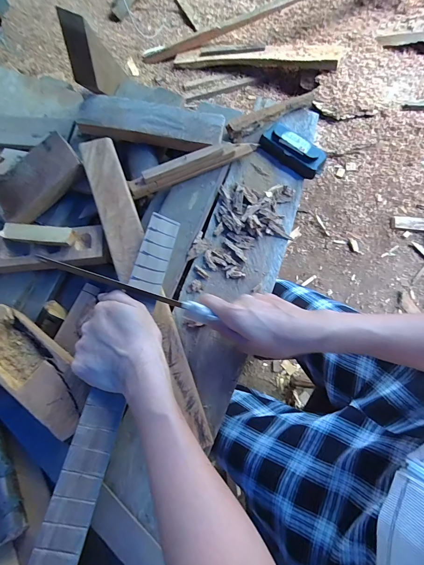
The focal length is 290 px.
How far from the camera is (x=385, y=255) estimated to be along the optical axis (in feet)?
3.701

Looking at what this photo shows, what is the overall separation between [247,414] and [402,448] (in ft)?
0.717

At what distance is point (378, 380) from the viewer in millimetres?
397

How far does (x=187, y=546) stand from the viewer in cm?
19.5

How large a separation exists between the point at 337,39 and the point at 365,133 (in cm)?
46.9

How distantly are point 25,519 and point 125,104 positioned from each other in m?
0.561

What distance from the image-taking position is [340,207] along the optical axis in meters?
1.204

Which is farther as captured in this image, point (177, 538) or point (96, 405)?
point (96, 405)

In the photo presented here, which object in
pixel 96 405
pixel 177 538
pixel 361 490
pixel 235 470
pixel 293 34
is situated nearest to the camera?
pixel 177 538

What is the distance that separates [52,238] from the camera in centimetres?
39.3

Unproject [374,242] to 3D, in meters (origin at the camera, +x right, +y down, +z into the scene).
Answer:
(0.635, -0.156, 1.149)

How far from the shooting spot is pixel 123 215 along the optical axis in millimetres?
402

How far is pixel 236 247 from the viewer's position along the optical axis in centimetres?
42.7

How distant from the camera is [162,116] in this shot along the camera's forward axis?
462mm

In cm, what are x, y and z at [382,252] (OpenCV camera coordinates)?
(65.8, -11.6, 113.4)

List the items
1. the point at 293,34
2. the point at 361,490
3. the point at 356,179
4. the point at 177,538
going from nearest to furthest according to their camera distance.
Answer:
the point at 177,538
the point at 361,490
the point at 356,179
the point at 293,34

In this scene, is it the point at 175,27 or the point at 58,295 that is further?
the point at 175,27

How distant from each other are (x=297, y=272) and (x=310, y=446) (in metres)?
0.800

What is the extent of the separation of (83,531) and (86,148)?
454 millimetres

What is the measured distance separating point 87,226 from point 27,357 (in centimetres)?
18.6

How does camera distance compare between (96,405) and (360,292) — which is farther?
(360,292)

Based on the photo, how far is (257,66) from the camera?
135.9 centimetres

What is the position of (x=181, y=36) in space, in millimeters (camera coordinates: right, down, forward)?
(-156, -1273, 1519)
